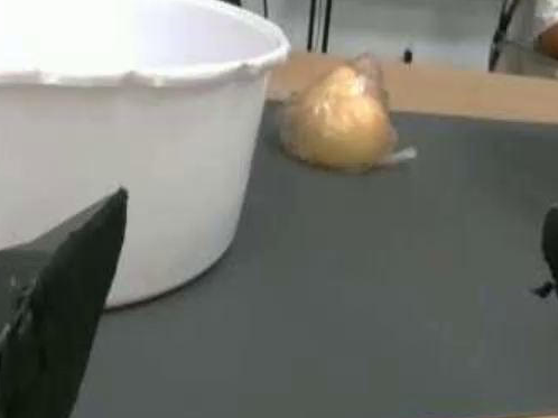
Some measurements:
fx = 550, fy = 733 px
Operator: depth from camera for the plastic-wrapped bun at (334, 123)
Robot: Approx. 44 cm.
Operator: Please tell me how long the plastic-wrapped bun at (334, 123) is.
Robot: Approx. 9 cm.
